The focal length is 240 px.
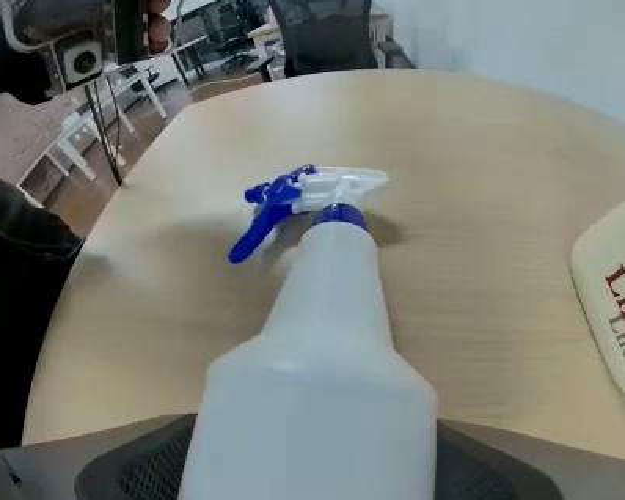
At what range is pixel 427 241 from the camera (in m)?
0.175

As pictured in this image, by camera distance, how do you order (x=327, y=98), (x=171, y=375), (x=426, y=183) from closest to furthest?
(x=171, y=375) < (x=426, y=183) < (x=327, y=98)

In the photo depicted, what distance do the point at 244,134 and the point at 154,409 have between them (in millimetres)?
338

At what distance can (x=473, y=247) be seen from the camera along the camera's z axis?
16.5 cm

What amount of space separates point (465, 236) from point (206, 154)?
32.4 cm

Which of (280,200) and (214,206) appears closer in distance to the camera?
(280,200)

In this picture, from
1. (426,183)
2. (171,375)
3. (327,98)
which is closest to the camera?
(171,375)

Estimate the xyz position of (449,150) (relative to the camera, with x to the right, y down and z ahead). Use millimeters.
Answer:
(143, -110, 233)

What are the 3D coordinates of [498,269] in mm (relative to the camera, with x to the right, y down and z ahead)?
(137, 9, 151)

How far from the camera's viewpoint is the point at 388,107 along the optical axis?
0.298 m

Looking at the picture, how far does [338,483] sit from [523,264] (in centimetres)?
19.6

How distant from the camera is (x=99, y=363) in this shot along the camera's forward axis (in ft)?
0.554

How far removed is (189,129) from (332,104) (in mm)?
247

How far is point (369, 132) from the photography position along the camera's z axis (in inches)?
10.59

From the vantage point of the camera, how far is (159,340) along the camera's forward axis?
0.171 meters

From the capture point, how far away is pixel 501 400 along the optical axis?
102mm

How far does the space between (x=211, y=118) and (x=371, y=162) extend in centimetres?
31.0

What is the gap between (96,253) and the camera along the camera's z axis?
0.862 feet

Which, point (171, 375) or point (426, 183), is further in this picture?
point (426, 183)

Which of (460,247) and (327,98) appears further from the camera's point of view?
(327,98)

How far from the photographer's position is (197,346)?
6.37 inches

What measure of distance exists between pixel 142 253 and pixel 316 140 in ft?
0.769

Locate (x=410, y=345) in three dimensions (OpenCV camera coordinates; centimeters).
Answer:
(6.3, 5.8, 13.5)
